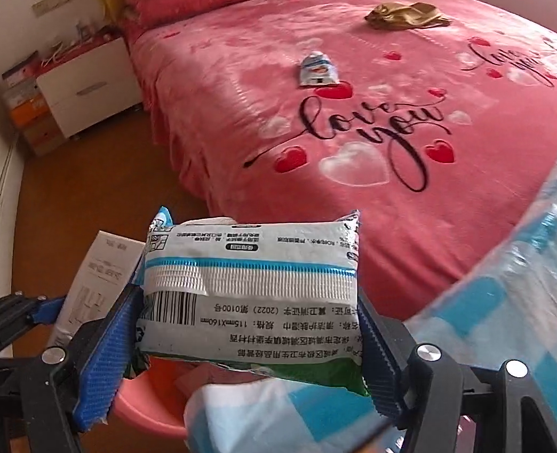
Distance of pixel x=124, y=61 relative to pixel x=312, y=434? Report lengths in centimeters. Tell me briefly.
176.0 centimeters or so.
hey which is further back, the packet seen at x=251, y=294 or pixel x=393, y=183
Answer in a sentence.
It's pixel x=393, y=183.
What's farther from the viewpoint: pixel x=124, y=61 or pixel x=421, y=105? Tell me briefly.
Farther: pixel x=124, y=61
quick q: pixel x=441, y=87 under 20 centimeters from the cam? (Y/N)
N.
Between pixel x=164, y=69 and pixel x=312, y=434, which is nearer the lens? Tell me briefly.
Going with pixel x=312, y=434.
